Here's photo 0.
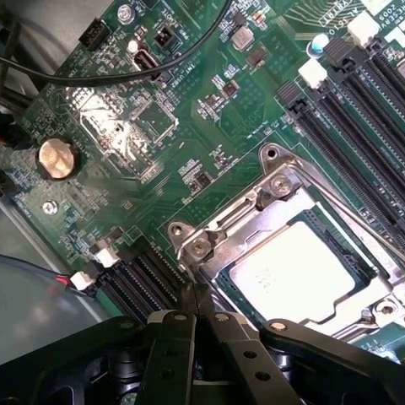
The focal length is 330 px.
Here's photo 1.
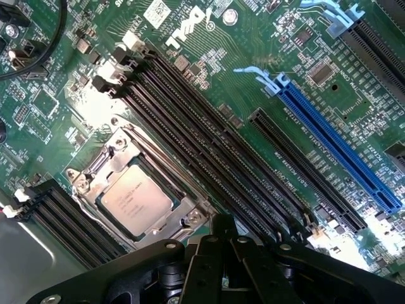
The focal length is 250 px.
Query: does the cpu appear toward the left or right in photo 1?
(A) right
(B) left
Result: (B) left
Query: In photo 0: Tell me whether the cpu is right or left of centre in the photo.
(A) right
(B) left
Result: (A) right
